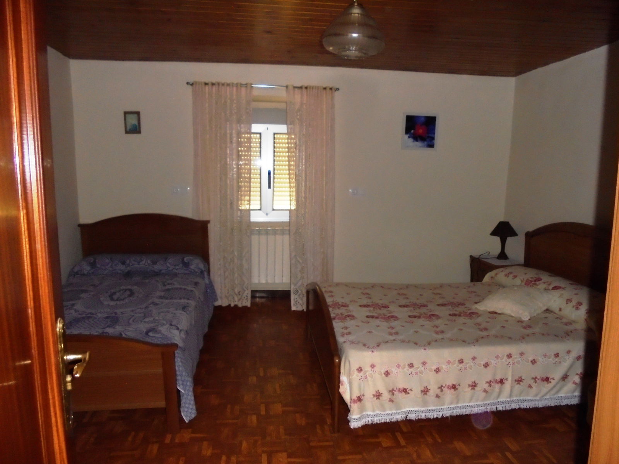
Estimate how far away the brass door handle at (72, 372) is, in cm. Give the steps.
Edges: (59, 317), (69, 431)
True span: about 22.9 cm
Span in the image = sqrt((69 - 59)^2 + (431 - 317)^2) = 114 px
Focal length: about 460 px
Distance = focal length * true span / span in the image = 460 * 22.9 / 114 = 92.4 cm
